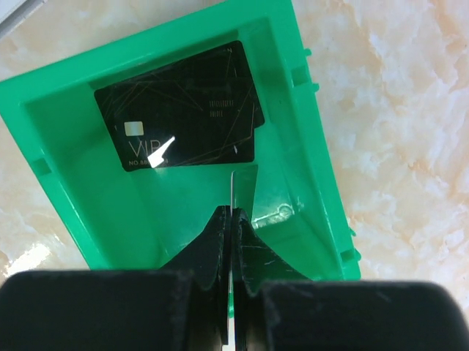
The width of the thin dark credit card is 6.2 cm.
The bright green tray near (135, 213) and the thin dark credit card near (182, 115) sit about 6.8 cm from each other.
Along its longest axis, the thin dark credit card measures 9.2 cm.
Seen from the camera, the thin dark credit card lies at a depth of 19.4 cm.
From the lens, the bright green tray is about 19.7 cm away.
